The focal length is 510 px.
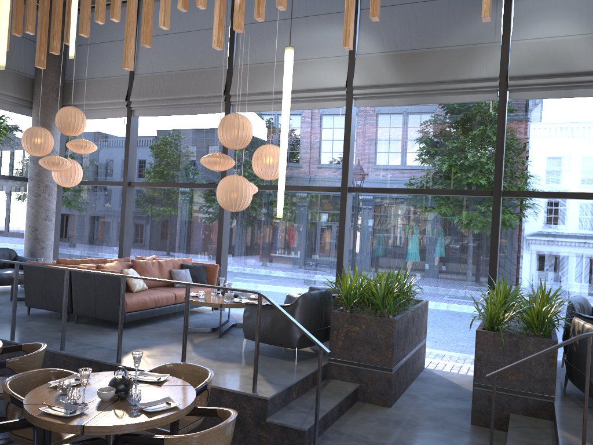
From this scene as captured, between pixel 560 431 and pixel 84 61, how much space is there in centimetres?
953

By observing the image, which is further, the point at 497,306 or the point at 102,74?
the point at 102,74

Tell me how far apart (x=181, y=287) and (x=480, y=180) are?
452 centimetres

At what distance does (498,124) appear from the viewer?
657 centimetres

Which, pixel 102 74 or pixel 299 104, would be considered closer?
pixel 299 104

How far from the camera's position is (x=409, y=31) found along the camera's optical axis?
7.11 meters

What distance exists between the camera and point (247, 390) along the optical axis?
4.39 meters

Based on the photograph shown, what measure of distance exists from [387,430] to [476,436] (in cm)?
80

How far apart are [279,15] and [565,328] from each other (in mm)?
5905

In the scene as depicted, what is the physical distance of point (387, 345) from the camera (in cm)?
524

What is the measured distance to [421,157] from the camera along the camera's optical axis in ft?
23.5

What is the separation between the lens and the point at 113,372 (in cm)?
397

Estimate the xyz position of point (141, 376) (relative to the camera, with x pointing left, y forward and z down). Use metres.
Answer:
(1.17, 3.88, 1.17)

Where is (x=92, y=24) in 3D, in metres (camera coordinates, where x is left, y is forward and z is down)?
(3.83, 9.64, -3.71)

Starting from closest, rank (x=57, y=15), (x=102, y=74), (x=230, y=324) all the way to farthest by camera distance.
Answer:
(x=57, y=15)
(x=230, y=324)
(x=102, y=74)

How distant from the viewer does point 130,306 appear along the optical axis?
640 centimetres

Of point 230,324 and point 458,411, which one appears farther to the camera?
point 230,324

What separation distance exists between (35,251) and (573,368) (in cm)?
874

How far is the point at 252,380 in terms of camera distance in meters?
4.66

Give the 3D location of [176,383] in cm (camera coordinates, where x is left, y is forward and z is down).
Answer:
(88, 378, 119)

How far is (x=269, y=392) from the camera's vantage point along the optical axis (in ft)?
14.3

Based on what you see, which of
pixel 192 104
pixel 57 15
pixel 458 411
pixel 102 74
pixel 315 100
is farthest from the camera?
pixel 102 74

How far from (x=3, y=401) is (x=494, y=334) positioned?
4943 mm
